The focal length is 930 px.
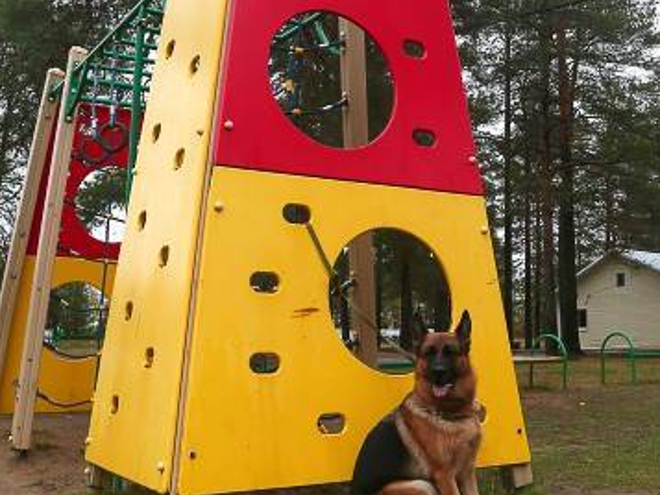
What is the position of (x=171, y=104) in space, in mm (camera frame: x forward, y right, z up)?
(6115, -1030, 935)

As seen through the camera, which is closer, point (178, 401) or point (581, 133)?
point (178, 401)

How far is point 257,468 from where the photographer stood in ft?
16.6

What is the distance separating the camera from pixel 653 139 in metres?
22.4

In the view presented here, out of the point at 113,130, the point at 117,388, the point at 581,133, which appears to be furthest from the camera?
the point at 581,133

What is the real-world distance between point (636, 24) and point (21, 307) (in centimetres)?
1775

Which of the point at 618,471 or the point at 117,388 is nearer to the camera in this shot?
the point at 117,388

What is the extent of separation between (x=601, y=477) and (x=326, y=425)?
2.18m

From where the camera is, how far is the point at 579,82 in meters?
23.6

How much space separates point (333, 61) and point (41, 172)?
4.58 m

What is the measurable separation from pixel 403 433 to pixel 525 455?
4.69 ft

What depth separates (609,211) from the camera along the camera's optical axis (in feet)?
89.7

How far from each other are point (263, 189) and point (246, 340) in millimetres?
893

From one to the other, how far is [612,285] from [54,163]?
32370 mm

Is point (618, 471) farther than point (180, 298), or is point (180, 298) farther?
point (618, 471)

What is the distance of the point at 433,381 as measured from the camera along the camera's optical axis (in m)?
4.87

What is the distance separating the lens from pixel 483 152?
25.2m

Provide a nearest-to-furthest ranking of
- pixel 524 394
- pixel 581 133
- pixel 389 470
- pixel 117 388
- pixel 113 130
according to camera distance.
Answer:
pixel 389 470 < pixel 117 388 < pixel 113 130 < pixel 524 394 < pixel 581 133

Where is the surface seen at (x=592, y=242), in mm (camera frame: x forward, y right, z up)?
(36617, 10582, 173)

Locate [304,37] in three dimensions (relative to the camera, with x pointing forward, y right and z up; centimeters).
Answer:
(1167, -33, 265)

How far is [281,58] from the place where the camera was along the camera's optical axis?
1290 cm

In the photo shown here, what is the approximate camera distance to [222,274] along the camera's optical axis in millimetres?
5241

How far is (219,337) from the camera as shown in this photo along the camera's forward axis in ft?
16.9
